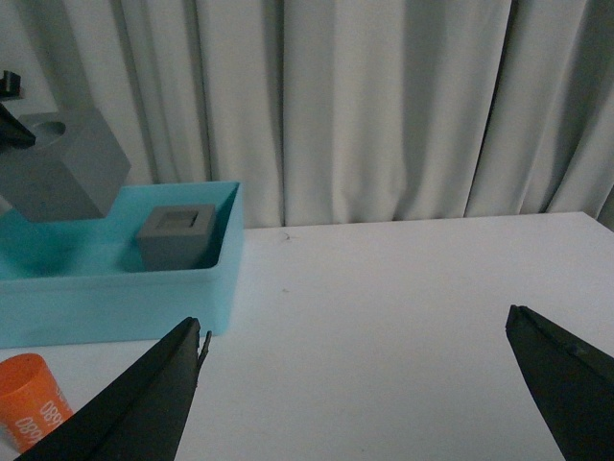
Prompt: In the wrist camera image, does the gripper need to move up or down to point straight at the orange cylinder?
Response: down

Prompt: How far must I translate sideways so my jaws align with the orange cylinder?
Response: left by 0.236 meters

